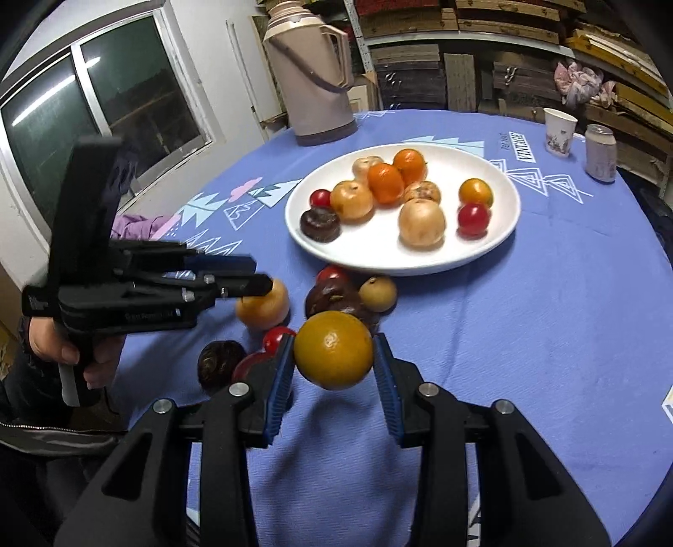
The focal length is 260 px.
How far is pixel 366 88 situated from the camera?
114.8cm

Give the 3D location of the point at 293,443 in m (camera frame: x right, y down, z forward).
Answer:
(-0.025, 0.108, 0.142)

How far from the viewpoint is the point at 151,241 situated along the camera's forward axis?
0.585ft

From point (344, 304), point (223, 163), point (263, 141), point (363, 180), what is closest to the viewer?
point (344, 304)

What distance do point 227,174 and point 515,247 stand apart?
59.1 cm

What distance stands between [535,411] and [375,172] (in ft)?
0.869

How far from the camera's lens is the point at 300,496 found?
0.374 ft

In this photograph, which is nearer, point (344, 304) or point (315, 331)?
point (315, 331)

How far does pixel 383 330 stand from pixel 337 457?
97 mm

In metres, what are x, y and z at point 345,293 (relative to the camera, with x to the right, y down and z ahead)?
(0.009, 0.011, 0.180)

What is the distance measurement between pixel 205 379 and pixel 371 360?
13.6 cm

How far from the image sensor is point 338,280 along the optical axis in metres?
0.184

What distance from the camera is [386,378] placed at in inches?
3.43

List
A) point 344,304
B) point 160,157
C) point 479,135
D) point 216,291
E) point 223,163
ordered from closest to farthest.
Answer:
point 216,291
point 344,304
point 479,135
point 160,157
point 223,163

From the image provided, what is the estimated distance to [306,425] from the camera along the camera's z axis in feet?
0.492

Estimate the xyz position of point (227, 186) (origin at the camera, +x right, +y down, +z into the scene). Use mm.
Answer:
(-224, -195, 499)

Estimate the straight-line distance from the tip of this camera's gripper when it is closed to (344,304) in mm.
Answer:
43

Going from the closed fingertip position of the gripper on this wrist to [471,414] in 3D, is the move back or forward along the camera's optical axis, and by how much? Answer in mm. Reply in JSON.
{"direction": "back", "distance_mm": 63}

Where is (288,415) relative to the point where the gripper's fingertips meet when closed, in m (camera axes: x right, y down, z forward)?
(-0.031, 0.058, 0.028)

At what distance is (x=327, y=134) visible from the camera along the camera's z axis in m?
0.530

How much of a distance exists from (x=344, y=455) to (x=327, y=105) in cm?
60.1

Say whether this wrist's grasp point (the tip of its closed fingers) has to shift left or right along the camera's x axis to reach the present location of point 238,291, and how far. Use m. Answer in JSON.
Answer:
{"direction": "left", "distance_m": 0.061}

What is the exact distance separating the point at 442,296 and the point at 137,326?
207 mm

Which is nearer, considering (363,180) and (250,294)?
(250,294)

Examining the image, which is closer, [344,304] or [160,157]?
[344,304]

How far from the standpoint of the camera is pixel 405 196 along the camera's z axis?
0.808 feet

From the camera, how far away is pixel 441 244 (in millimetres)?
222
